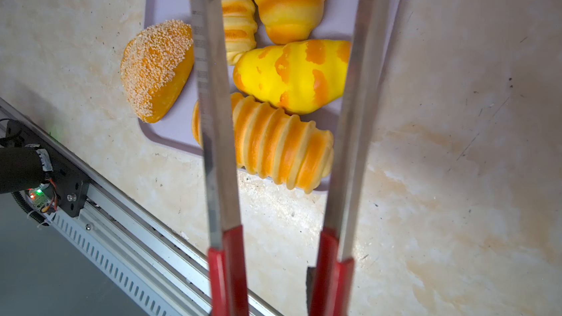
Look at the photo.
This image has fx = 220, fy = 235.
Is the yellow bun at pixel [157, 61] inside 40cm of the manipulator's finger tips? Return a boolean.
True

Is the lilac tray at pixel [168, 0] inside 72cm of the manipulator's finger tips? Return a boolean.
True

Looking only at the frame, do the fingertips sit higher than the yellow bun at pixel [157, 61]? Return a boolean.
False

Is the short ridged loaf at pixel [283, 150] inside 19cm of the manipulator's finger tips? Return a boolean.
True

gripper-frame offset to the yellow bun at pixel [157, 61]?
11.3cm to the left, 7.0cm up, 17.6cm forward

